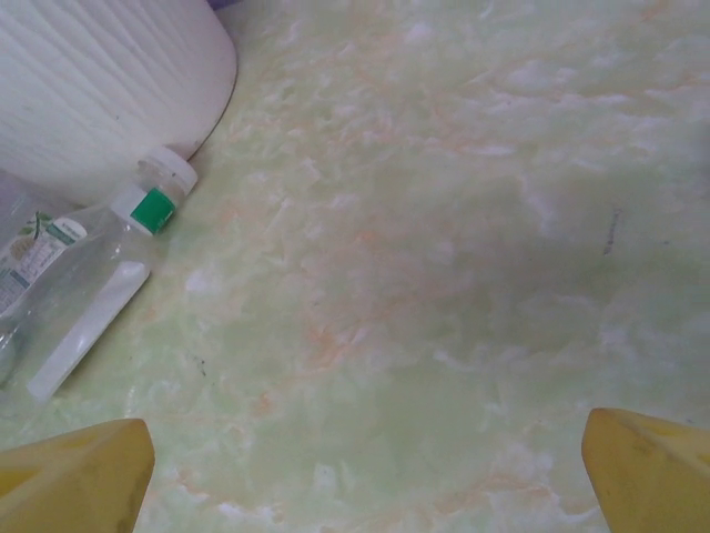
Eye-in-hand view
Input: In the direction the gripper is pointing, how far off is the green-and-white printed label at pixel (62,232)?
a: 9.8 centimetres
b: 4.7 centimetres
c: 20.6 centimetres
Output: c
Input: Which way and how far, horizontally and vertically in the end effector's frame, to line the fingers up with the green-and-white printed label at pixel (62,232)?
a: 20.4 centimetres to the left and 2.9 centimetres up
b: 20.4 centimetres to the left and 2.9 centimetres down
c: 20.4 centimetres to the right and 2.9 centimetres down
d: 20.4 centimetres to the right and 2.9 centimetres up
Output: b
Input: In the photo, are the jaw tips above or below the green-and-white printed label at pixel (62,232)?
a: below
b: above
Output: a
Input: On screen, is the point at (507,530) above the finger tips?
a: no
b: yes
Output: a
